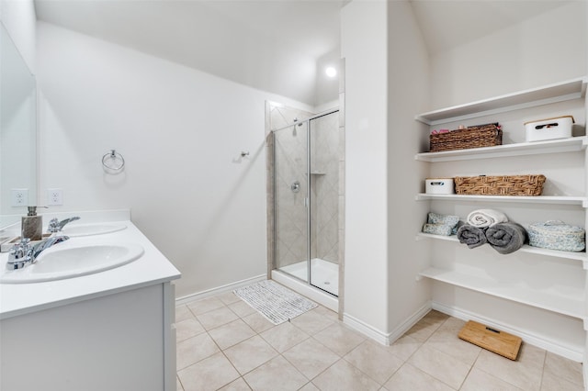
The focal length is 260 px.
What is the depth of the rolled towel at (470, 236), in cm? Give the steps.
Edges: (456, 236), (485, 236)
Real size ≈ 20.0 cm
Size in pixels = 485 - 456 = 29 px
Depth = focal length · real size / size in pixels = 260 · 20.0 / 29 = 179.3 cm
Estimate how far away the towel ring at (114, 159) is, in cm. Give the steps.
Edges: (101, 160), (125, 160)
Real size ≈ 18.5 cm
Size in pixels = 125 - 101 = 24 px
Depth = focal length · real size / size in pixels = 260 · 18.5 / 24 = 200.4 cm
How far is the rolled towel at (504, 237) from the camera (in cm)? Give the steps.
Edges: (485, 237), (528, 237)
Real size ≈ 27.0 cm
Size in pixels = 528 - 485 = 43 px
Depth = focal length · real size / size in pixels = 260 · 27.0 / 43 = 163.3 cm
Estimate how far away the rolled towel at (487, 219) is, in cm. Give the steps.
Edges: (466, 218), (508, 218)
Real size ≈ 29.4 cm
Size in pixels = 508 - 466 = 42 px
Depth = focal length · real size / size in pixels = 260 · 29.4 / 42 = 182.0 cm
